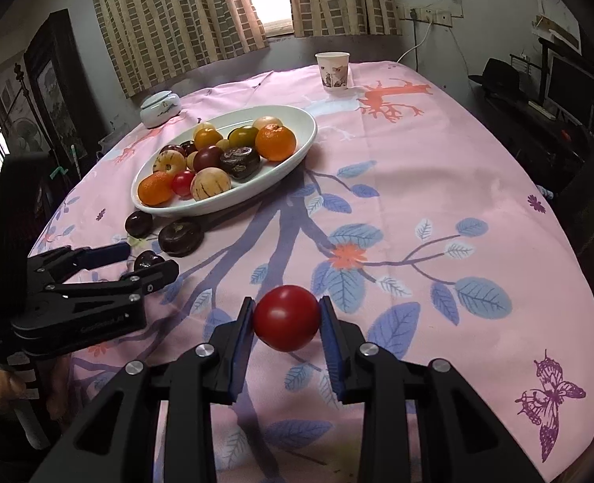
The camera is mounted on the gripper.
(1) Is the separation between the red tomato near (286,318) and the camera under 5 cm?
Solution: no
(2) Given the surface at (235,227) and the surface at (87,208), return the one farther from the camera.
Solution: the surface at (87,208)
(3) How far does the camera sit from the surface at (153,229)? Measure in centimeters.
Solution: about 25 cm
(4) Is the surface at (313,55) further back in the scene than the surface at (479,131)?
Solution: yes
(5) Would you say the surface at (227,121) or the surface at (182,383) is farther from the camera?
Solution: the surface at (227,121)
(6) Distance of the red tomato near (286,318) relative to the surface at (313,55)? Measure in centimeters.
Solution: about 126 cm
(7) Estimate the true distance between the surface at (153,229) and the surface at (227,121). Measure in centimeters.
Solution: about 23 cm
